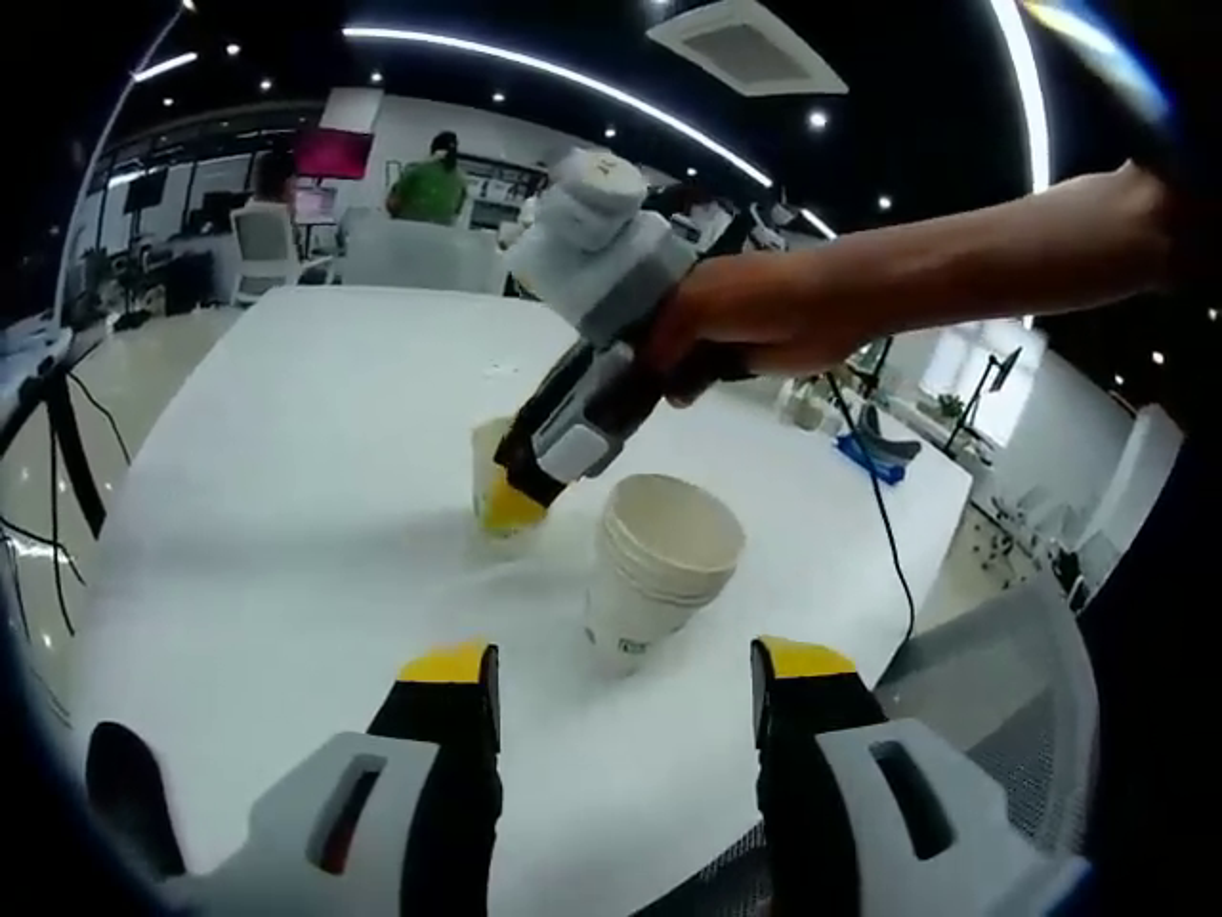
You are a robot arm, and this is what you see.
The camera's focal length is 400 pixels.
How much is the width of the cup at pixel column 669, row 543? 2.4 inches, roughly.
